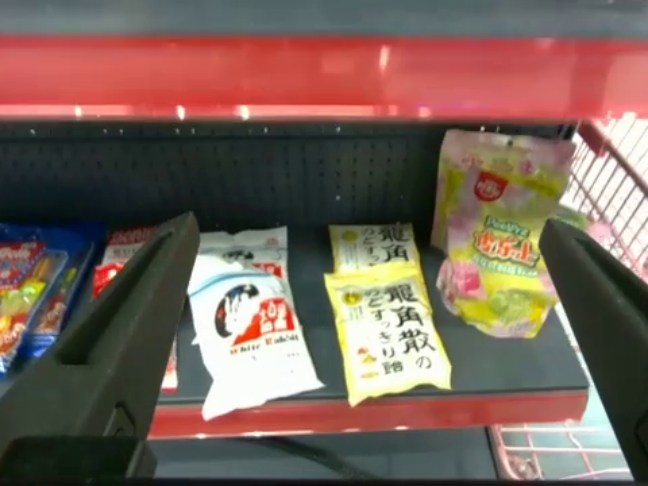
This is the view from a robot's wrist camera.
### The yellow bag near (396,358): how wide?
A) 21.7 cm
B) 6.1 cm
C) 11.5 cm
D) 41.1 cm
C)

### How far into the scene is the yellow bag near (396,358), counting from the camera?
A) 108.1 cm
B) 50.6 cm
B)

